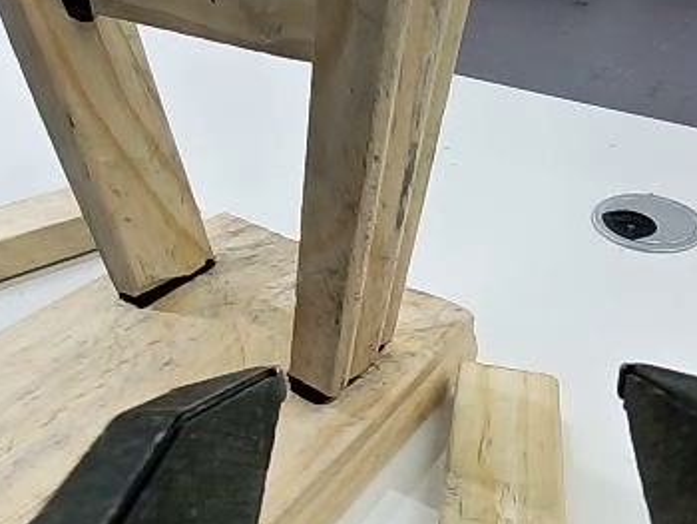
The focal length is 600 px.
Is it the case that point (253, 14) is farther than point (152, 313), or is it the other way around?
point (152, 313)

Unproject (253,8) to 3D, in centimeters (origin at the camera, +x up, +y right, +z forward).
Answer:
(6.0, -2.1, 16.2)

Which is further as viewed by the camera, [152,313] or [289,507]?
[152,313]

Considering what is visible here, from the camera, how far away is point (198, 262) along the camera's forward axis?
25.7 centimetres

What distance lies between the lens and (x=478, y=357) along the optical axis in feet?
0.777

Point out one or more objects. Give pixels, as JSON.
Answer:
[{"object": "round cable grommet", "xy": [646, 222]}]

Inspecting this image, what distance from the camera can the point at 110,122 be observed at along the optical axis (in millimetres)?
225

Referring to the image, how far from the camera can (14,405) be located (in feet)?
0.677

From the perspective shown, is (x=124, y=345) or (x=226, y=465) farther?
(x=124, y=345)

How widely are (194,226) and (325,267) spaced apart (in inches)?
4.10

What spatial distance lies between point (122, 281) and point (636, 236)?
0.234 meters

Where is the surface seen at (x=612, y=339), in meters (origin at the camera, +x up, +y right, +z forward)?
(-0.031, 0.109, 0.237)

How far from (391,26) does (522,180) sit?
0.244 metres

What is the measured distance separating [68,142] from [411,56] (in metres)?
0.135

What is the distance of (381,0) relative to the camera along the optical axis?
12.4cm

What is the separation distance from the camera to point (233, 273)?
0.256m

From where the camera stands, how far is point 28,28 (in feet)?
0.681

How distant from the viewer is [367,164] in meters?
0.143
